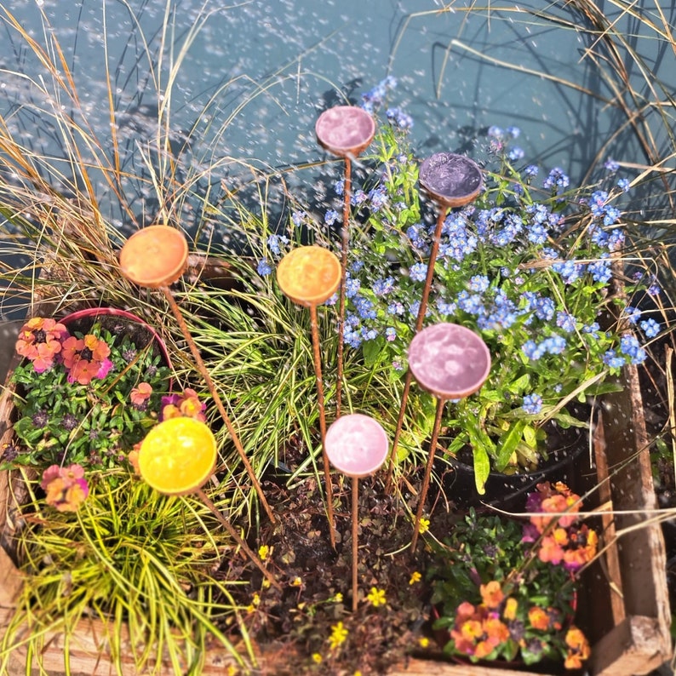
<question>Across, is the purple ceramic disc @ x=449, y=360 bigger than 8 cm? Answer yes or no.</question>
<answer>no</answer>
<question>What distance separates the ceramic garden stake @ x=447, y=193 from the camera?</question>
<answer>71.0 cm</answer>
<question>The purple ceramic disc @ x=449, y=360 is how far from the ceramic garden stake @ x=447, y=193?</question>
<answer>13.4 cm</answer>
